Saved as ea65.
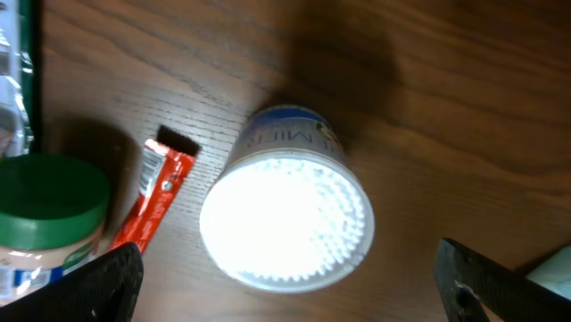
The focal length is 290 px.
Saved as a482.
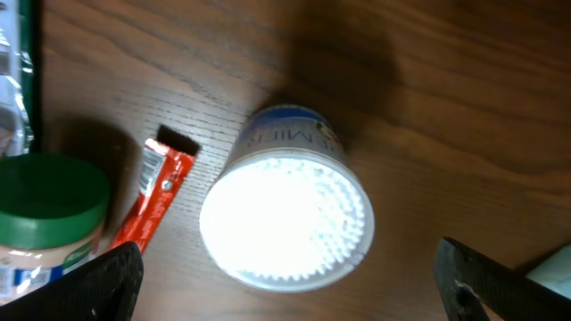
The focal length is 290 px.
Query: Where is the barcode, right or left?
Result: left
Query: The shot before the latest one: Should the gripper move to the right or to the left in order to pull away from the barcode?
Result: right
